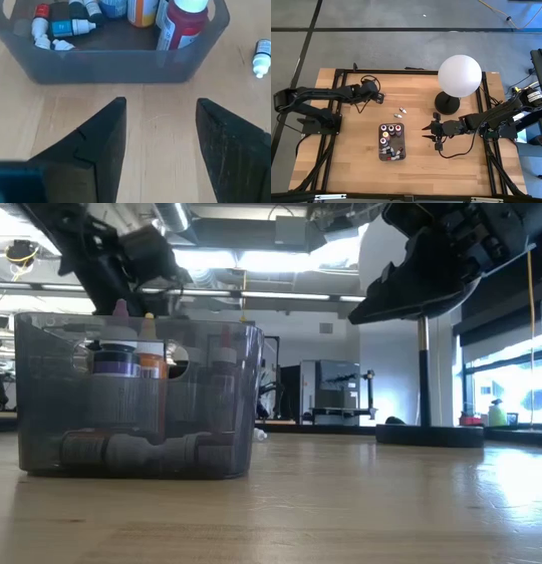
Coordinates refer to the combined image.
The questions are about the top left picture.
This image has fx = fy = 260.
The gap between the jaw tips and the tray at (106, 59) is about 5 inches.
